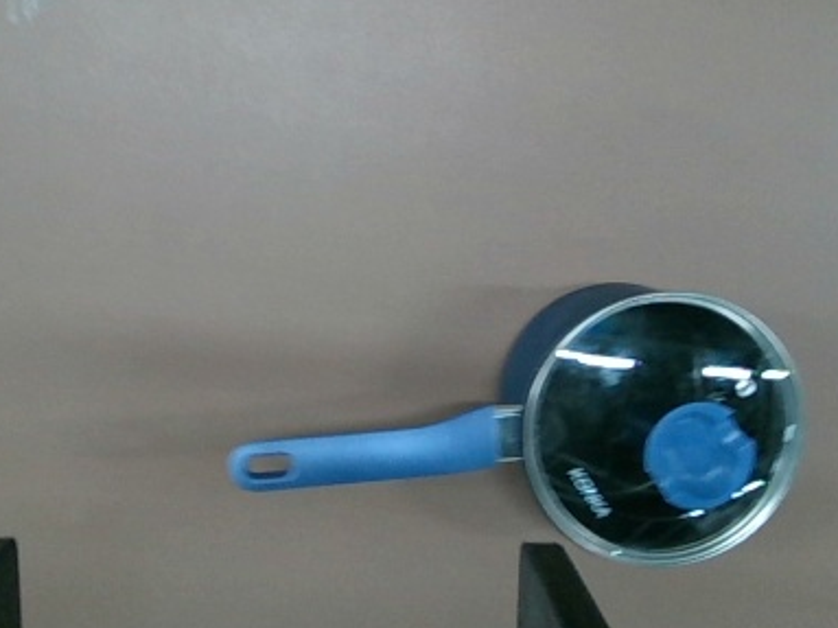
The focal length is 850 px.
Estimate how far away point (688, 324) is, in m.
0.497
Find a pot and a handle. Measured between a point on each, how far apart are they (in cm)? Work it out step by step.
Pot: pixel (661, 423), depth ≈ 46.8 cm
Handle: pixel (364, 460), depth ≈ 49.1 cm
Gap across the image ≈ 16.6 cm
Depth gap = 49.1 − 46.8 = 2.3 cm
Straight-line distance = √(gap across the image² + depth gap²) = √(16.6² + 2.3²) = 16.8 cm
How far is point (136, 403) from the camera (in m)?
0.584
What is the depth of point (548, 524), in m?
0.604
